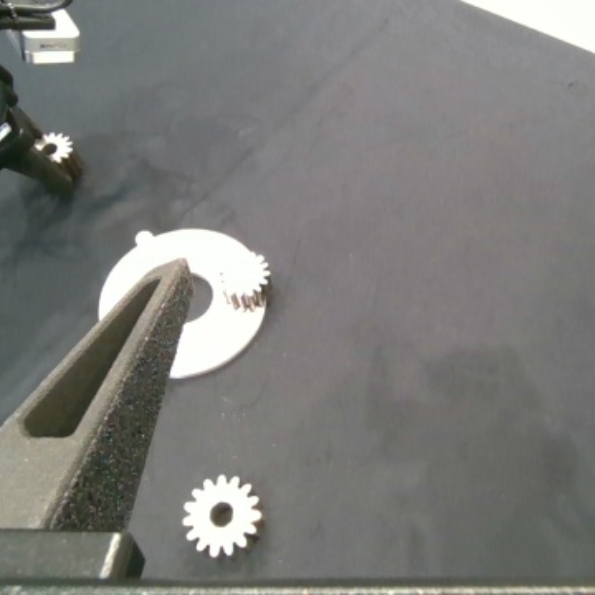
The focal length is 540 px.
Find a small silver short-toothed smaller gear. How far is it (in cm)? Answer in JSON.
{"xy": [223, 511], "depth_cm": 37.0}
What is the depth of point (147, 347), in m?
0.099
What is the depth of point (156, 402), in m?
0.104
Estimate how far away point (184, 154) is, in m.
0.536
